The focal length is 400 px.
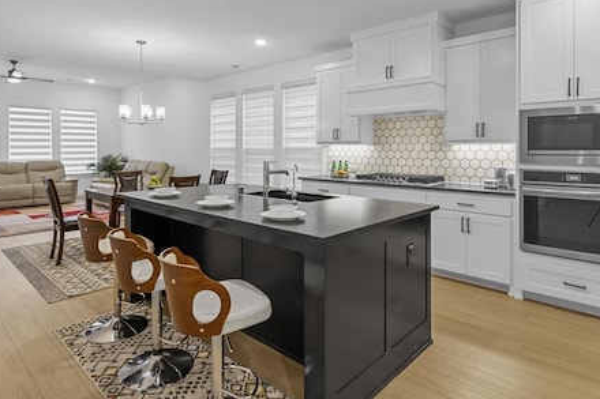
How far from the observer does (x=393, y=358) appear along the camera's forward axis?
2452 millimetres

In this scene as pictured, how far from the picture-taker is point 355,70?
490 centimetres

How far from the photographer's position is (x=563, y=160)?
134 inches

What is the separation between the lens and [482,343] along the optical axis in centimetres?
289

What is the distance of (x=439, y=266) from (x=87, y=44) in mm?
5572

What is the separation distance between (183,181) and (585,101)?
450 centimetres

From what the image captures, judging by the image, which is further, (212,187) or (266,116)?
(266,116)

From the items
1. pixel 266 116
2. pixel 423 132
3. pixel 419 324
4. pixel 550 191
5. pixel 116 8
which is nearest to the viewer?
pixel 419 324

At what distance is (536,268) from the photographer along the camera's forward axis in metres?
3.59

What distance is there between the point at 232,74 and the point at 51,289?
511 cm

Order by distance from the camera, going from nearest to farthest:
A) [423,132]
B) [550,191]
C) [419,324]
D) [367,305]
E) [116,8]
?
[367,305]
[419,324]
[550,191]
[116,8]
[423,132]

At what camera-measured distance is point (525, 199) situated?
11.8ft

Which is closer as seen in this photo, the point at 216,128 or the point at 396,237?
the point at 396,237

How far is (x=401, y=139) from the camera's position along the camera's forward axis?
515 cm

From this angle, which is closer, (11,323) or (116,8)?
(11,323)

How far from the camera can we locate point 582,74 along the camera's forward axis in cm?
325

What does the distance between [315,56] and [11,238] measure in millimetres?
5259

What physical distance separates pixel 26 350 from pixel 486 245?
3.80 m

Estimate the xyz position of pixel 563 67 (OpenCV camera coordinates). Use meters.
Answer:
(2.21, -1.12, 3.32)

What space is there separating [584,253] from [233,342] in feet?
9.43

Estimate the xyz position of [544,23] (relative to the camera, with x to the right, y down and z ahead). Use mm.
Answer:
(2111, -1530, 3381)

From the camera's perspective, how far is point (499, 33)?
153 inches

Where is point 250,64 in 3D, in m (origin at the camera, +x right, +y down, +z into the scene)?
(-0.88, -2.39, 6.74)
